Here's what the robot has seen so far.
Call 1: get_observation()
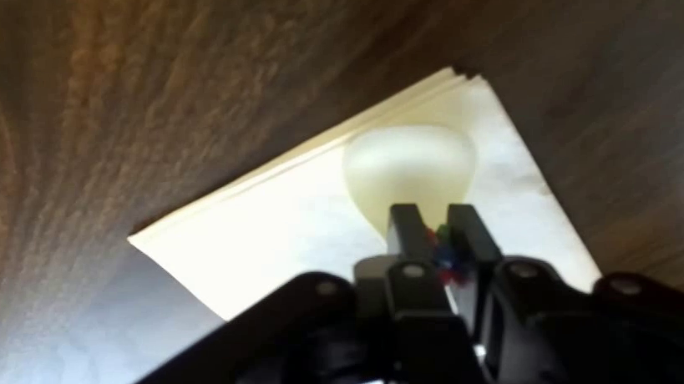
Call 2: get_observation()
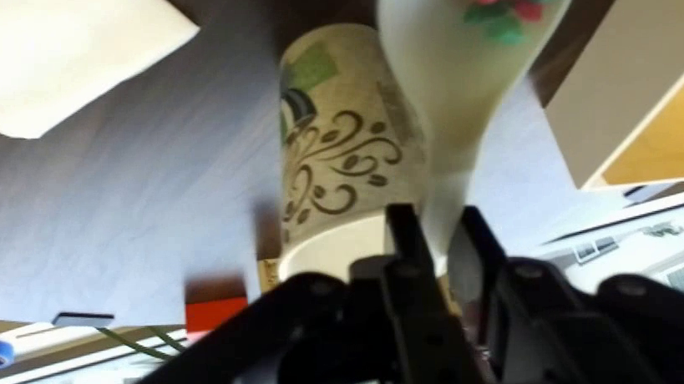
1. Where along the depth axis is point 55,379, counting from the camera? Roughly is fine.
Around 48 inches.
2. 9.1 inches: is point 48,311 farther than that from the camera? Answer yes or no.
Yes.
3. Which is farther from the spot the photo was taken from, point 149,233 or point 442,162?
Point 149,233.
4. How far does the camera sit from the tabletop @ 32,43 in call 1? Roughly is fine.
Around 6 inches.
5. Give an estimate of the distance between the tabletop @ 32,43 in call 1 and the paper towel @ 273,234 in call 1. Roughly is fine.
Around 4 inches.
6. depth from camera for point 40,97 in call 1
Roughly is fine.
Around 6 inches.
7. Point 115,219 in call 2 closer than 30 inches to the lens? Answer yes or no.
Yes.
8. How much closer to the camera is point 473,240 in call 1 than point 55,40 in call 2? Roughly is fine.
5 inches.
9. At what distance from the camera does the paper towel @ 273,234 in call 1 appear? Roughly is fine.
Around 8 inches.
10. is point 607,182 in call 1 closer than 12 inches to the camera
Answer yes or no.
Yes.
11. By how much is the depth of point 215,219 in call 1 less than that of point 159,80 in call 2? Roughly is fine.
5 inches.
